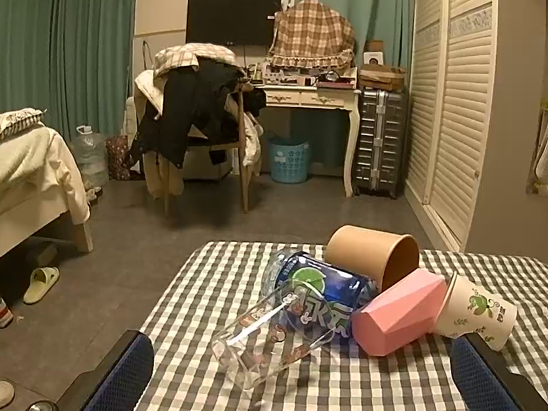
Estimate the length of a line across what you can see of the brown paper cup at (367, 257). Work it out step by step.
Actual span ≈ 11.7 cm
Edge pixels: (323, 251), (418, 266)
Span in pixels = √((418 - 323)² + (266 - 251)²) = 96 px
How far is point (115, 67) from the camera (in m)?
2.64
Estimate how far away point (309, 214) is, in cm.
207.4
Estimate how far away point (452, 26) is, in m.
1.54
